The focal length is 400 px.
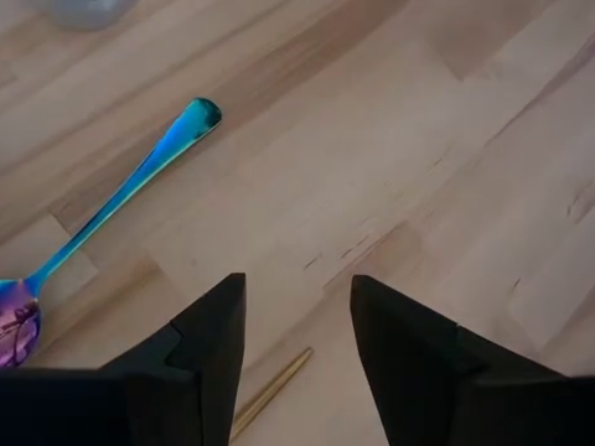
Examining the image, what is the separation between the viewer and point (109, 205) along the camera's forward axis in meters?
0.209

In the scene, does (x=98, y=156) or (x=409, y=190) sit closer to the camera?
(x=98, y=156)

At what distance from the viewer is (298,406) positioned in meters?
0.232

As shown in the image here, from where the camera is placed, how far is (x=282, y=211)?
0.798 ft

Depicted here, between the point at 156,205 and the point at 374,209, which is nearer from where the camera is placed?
the point at 156,205

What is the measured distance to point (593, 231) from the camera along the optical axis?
0.321 m

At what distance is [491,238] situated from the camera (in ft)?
0.953

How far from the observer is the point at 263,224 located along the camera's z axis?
0.783ft

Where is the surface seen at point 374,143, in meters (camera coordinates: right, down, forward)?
(0.051, -0.053, 0.270)

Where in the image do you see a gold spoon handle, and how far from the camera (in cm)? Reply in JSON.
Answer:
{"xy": [272, 394], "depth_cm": 22.8}

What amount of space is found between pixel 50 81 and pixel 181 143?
0.079 meters

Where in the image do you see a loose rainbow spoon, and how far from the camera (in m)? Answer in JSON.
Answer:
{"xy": [73, 242], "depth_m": 0.201}

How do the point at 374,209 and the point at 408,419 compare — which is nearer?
the point at 408,419

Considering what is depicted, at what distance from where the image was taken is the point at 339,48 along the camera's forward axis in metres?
0.271

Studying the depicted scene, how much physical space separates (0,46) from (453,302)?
0.310 meters

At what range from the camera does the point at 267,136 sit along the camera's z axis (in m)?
0.246

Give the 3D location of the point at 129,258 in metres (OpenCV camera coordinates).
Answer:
(-0.091, 0.019, 0.211)

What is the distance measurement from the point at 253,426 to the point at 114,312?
10.0 centimetres

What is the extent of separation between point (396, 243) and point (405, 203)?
0.028 metres
